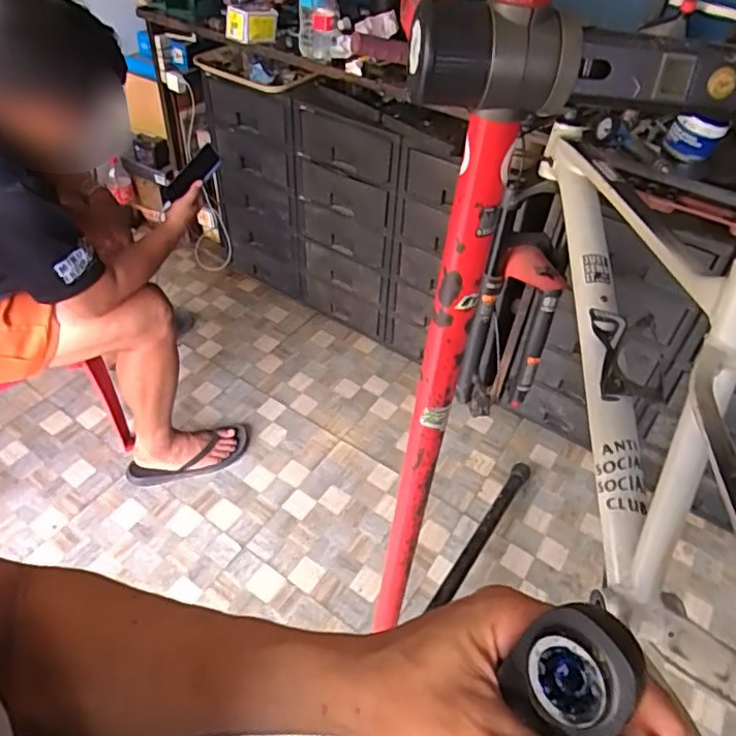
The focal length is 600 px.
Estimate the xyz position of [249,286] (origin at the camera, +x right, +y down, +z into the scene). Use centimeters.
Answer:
(-42.0, -29.3, 212.2)

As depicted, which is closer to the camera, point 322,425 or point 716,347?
point 716,347

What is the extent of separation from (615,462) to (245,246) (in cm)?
161.6

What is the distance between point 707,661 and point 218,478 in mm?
1242

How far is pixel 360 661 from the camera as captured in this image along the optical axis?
29.2 cm

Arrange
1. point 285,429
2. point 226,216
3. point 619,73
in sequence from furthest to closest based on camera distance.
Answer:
point 226,216
point 285,429
point 619,73

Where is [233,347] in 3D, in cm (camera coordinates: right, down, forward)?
(-43.4, -7.1, 194.8)

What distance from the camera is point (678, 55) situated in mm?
389

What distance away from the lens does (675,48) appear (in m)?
0.387

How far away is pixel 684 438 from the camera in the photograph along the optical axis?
0.608 m

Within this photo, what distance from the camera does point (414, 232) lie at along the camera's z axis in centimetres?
161.9

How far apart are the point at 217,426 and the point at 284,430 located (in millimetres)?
194

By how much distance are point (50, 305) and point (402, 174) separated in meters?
0.870

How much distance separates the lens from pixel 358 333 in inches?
79.80

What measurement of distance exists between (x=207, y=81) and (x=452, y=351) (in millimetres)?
1411

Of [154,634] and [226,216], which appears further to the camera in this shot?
[226,216]

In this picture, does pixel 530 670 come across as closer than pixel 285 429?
Yes

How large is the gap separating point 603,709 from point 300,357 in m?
1.739

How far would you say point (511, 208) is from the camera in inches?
41.85

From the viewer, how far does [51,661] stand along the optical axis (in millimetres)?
350

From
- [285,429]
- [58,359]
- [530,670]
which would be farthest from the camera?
[285,429]

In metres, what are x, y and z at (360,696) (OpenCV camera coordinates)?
(-0.003, 0.142, 0.282)

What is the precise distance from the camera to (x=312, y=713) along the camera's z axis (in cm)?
30.0
